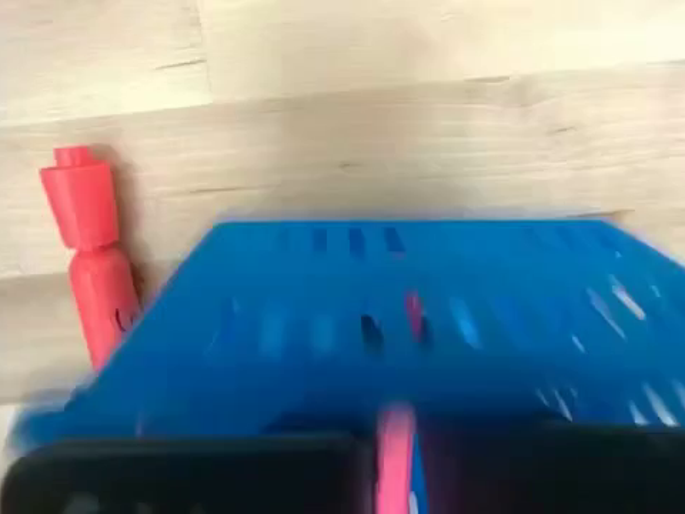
Along its longest axis, the clipped cap at pixel column 79, row 177 measures 29 millimetres.
